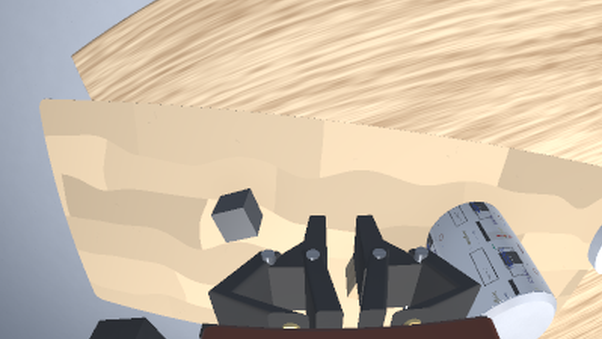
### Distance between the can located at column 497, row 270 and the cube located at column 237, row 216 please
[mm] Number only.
182

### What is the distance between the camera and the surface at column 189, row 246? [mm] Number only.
292

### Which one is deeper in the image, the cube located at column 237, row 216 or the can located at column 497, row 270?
cube

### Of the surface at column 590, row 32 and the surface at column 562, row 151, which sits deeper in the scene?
surface at column 562, row 151

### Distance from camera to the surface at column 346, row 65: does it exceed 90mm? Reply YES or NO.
YES.

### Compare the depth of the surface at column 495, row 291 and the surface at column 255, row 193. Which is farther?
surface at column 255, row 193

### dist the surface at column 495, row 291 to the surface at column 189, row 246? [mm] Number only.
252

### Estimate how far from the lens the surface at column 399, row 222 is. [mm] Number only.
266

